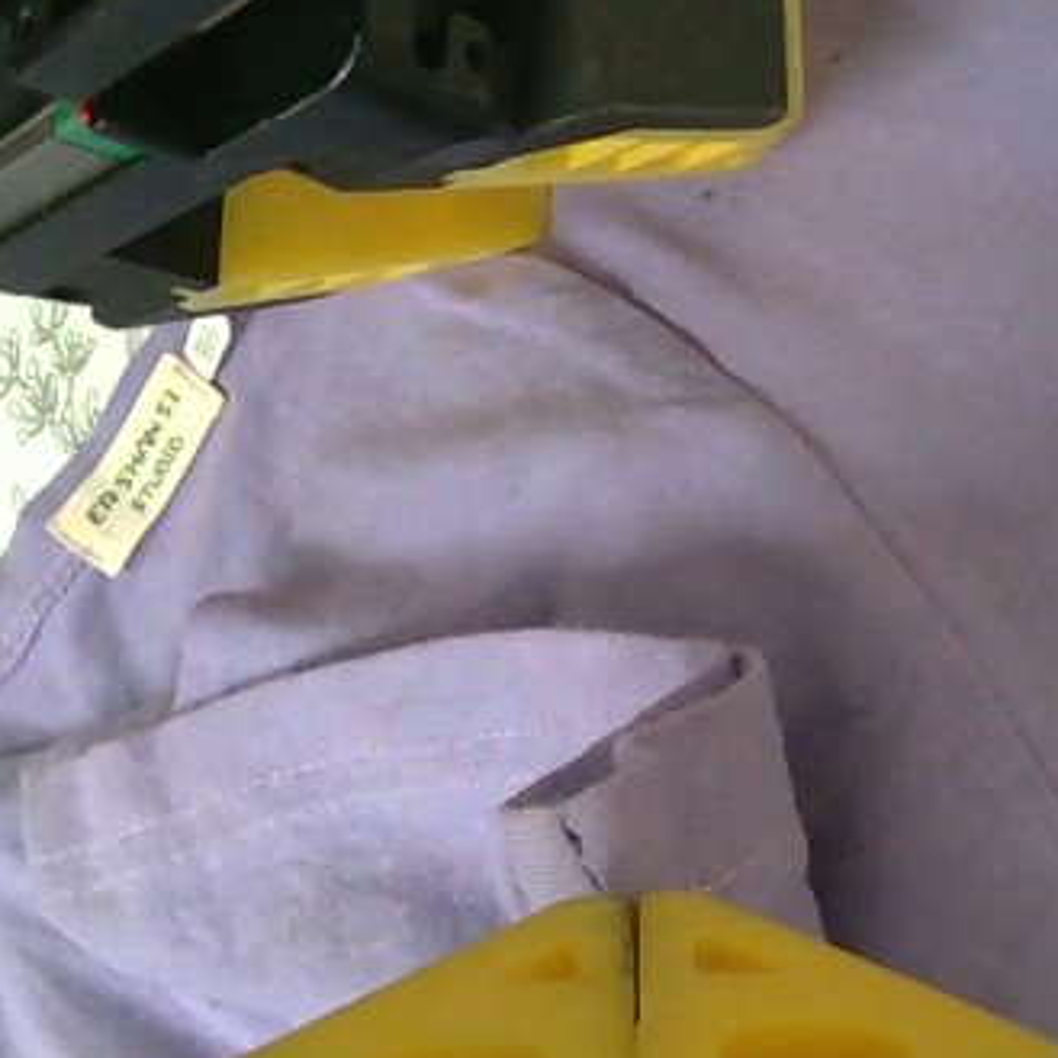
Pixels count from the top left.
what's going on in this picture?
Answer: a yellow gripper is at the edge of a rumpled light purple garment, with another black and yellow device reaching in from the top left.
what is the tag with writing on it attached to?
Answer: the purple garment
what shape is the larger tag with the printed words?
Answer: a rectangle
